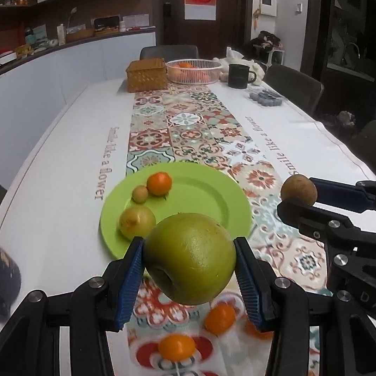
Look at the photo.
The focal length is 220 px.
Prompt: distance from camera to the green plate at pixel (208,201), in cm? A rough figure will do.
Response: About 34 cm

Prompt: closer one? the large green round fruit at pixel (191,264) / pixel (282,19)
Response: The large green round fruit at pixel (191,264)

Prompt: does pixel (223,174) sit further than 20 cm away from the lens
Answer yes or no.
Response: Yes

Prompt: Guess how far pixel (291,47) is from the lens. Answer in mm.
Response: About 1575 mm

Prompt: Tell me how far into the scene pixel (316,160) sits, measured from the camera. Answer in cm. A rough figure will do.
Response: About 44 cm

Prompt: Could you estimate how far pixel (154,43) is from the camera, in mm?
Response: About 1524 mm

